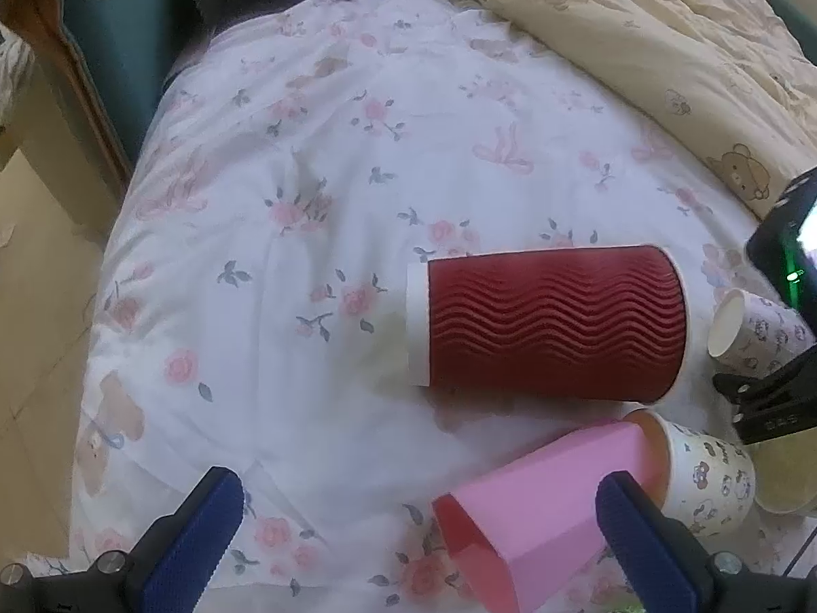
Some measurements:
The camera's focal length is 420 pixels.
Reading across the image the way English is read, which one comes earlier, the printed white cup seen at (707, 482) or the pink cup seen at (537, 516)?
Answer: the pink cup
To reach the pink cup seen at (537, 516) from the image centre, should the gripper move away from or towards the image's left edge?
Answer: away from
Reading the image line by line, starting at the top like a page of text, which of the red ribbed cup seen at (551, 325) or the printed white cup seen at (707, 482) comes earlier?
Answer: the red ribbed cup
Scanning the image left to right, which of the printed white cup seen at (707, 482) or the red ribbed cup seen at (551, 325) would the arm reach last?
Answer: the printed white cup
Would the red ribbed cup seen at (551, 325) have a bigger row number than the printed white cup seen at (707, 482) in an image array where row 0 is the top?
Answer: no
